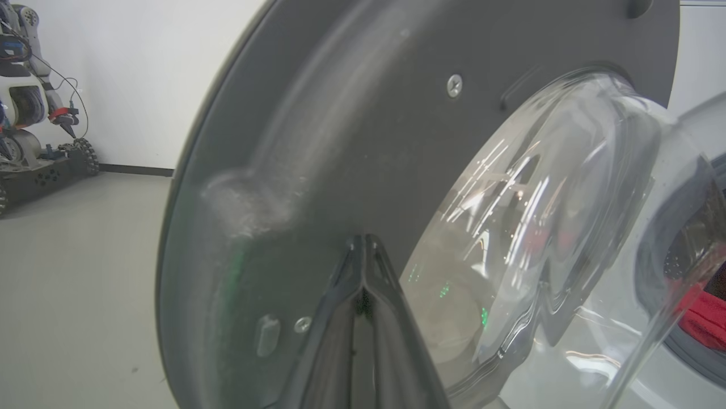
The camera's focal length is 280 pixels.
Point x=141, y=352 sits 56.3 centimeters from the camera.
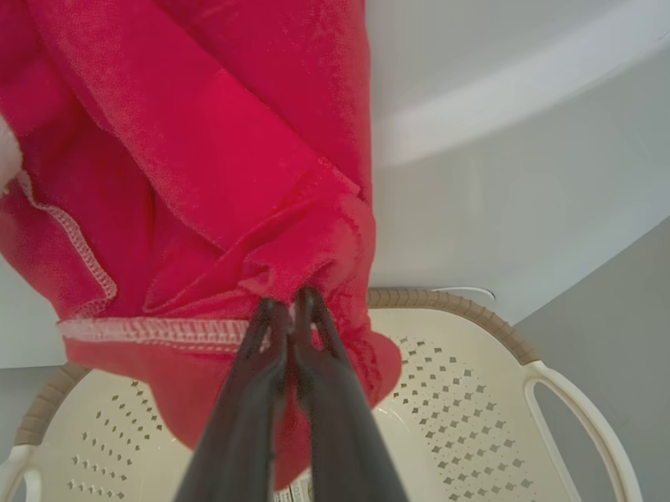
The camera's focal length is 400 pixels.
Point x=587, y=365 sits 44.5 centimeters from the camera.
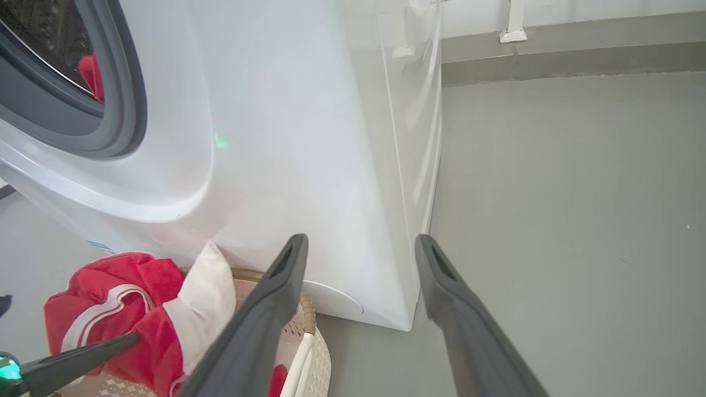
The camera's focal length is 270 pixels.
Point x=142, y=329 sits 26.4 centimeters from the camera.
